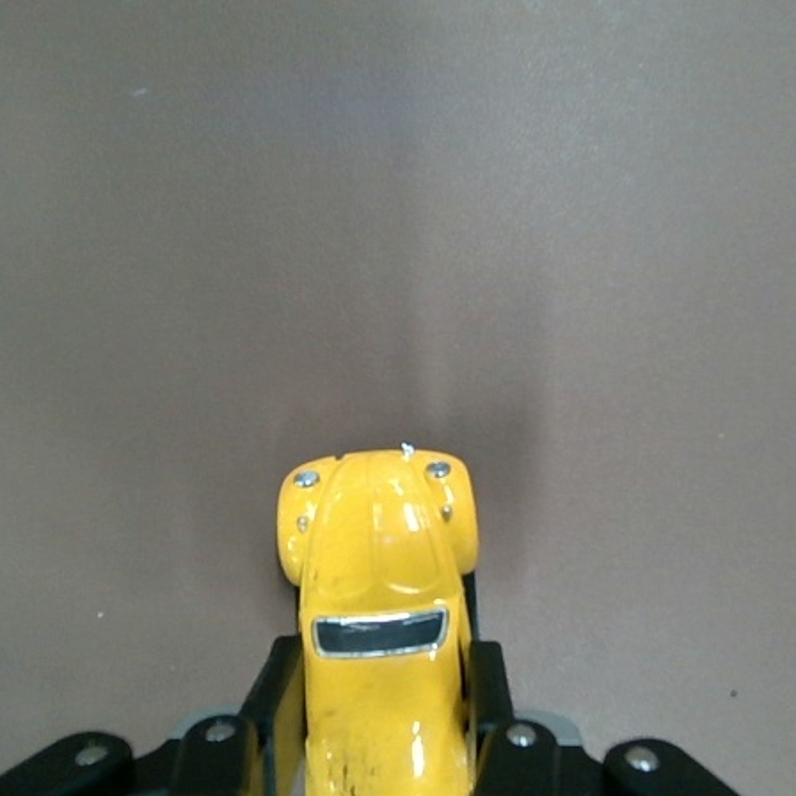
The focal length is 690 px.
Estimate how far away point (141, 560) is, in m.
0.18
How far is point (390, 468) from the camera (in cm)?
15.6
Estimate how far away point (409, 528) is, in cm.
15.0
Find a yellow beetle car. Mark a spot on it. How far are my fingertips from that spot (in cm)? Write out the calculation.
Where the fingertips would meet: at (392, 679), depth ≈ 16.4 cm
Yellow beetle car: at (377, 661), depth ≈ 14.3 cm
Forward = object depth − fingertip depth = 14.3 − 16.4 = -2.1 cm
Right of the fingertips ≈ -0.2 cm
Down from the fingertips ≈ -1.1 cm
Distance = √(forward² + right² + down²) = √((-2.1)² + (-0.2)² + (-1.1)²) = 2.4 cm
